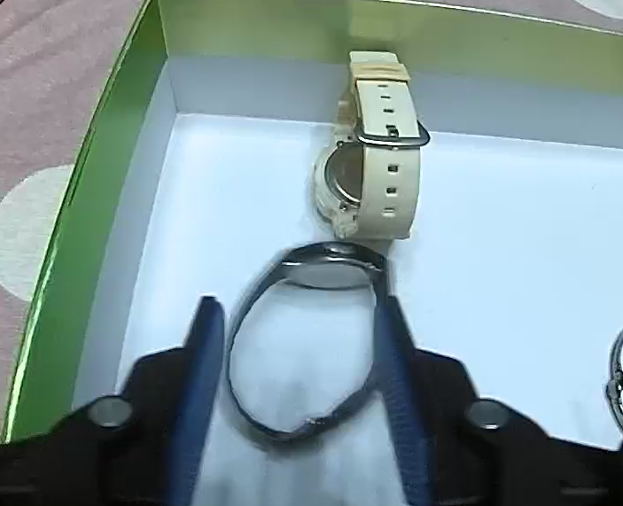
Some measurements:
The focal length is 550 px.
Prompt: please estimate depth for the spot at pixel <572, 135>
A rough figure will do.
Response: roughly 24 centimeters

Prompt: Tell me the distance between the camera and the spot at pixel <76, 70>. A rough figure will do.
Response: roughly 26 centimeters

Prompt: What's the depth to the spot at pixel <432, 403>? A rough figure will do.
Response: roughly 9 centimeters

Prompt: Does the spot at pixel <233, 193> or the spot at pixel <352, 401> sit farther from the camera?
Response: the spot at pixel <233, 193>

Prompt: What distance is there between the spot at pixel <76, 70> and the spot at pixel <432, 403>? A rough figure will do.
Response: roughly 26 centimeters

